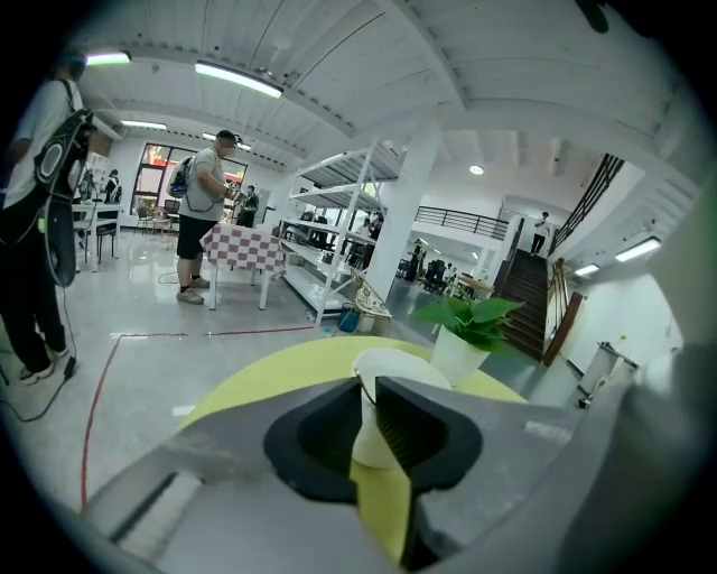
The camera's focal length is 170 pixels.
Relative to the camera, point [251, 286] sits at a depth of 1.94 meters.
Of point [475, 183] and point [348, 196], the lower depth value goes to point [348, 196].
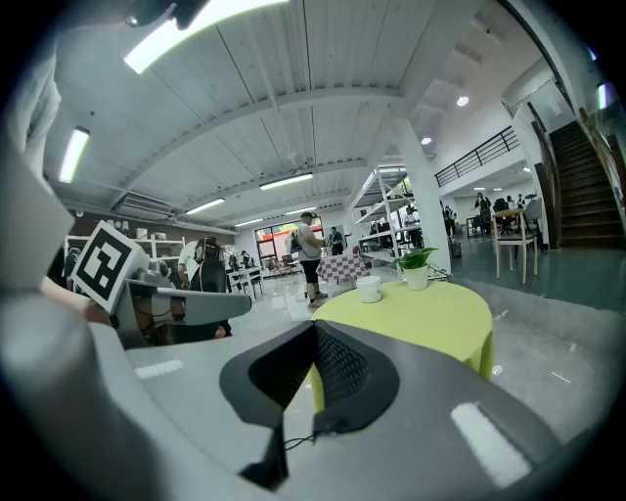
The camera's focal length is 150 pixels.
Relative to the camera, point [435, 274] sits at a depth of 1.28 meters.
Of point [333, 211] and point [313, 248], the lower depth value goes to point [313, 248].
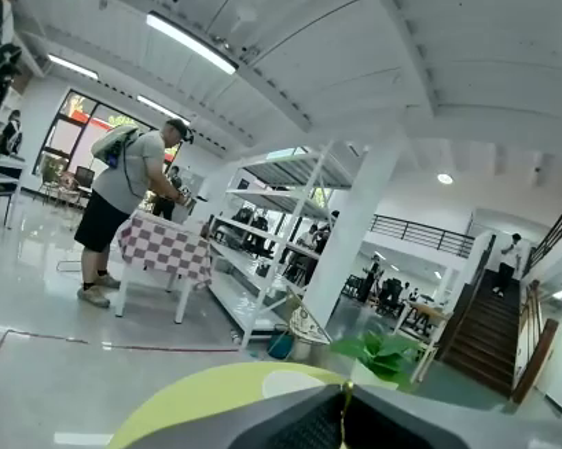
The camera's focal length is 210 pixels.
Relative to the camera, point [286, 146] sits at a depth of 3.63 meters.
Of point [428, 379] and point [461, 360], the lower depth value goes to point [428, 379].
